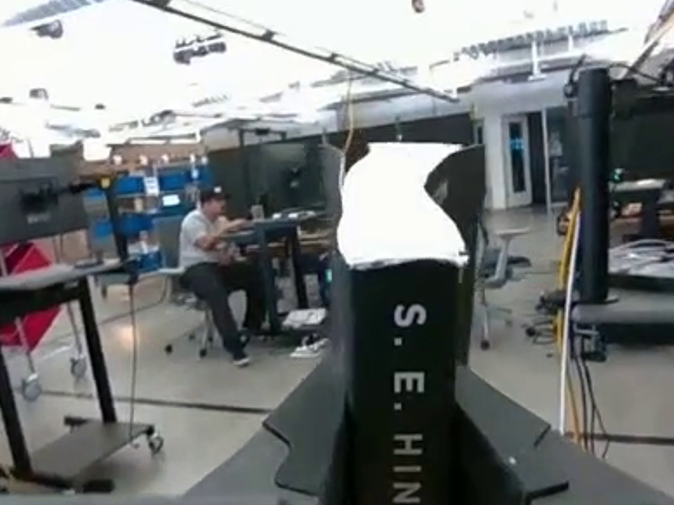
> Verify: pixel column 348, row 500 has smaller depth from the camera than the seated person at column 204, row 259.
yes
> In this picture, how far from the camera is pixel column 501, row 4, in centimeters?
476.0
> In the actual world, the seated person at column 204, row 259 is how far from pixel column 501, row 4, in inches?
127.1
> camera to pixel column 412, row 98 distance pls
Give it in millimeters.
5209
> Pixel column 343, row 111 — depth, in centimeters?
507.9
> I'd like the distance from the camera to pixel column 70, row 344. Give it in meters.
3.793
